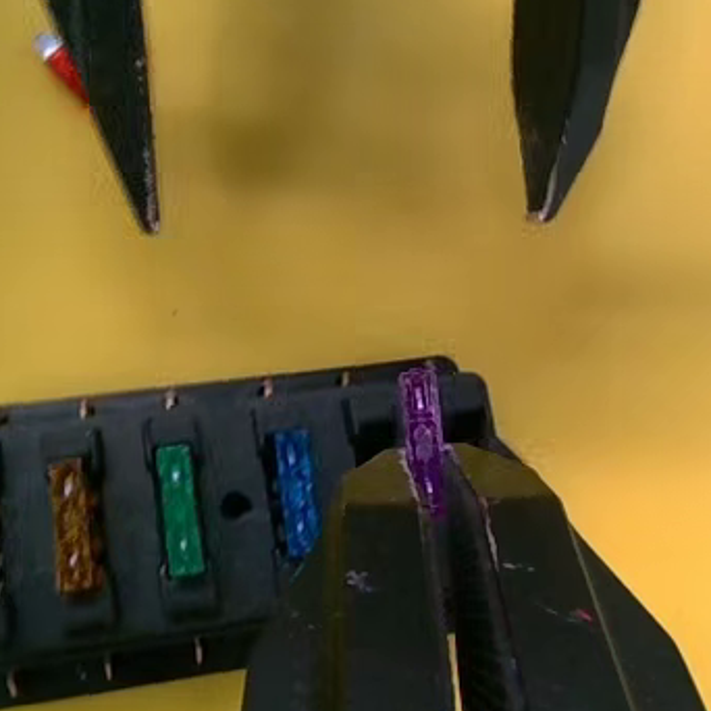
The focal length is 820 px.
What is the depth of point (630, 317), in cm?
17.9
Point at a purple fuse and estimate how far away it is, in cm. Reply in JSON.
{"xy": [418, 383], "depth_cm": 11.3}
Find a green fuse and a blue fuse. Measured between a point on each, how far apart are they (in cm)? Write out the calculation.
Green fuse: pixel (181, 535), depth ≈ 12.7 cm
Blue fuse: pixel (294, 441), depth ≈ 13.3 cm
Offset across the image ≈ 2.2 cm
Depth offset = 13.3 − 12.7 = 0.6 cm
Distance = √(offset across the image² + depth offset²) = √(2.2² + 0.6²) = 2.3 cm
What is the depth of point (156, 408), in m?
0.135
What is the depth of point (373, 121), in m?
0.179
